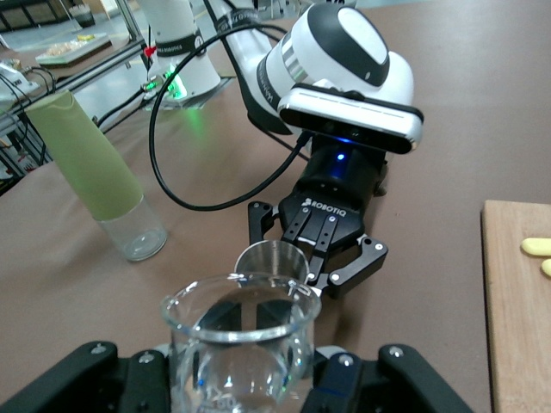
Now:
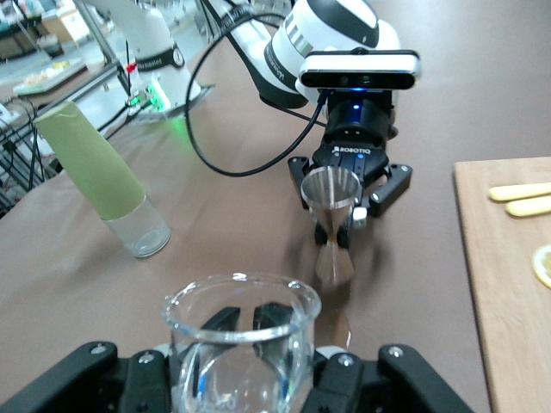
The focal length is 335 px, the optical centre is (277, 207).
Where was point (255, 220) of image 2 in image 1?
hidden
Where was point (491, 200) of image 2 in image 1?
[523, 253]
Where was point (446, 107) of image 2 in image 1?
[481, 131]
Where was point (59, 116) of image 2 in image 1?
[52, 107]
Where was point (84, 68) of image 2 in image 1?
[109, 43]
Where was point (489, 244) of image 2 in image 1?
[516, 307]
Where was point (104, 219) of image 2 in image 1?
[96, 220]
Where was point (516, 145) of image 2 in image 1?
out of view
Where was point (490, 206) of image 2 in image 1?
[522, 259]
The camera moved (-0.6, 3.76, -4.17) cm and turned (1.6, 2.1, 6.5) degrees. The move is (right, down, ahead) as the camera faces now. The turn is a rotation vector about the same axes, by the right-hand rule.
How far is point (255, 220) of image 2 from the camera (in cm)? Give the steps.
Match in image 1: hidden, so can't triangulate
Estimated depth ~ 51.3 cm
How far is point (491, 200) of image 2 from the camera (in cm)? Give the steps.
Match in image 1: (523, 253)
Lens distortion: small
With the camera's turn undone = (523, 253) rotated by (-1.6, -2.1, -6.5) degrees = (509, 234)
Parallax in y = 234 - 200 = 34 px
Pixels from centre = 234 - 207 = 27 px
Depth = (focal length * move down - pixels from centre * move ahead) / parallax = (335 * 3.76 - 27 * (-4.17)) / 34 = (1259.6 - (-112.59)) / 34 = 1372.19 / 34 = 40.4 cm
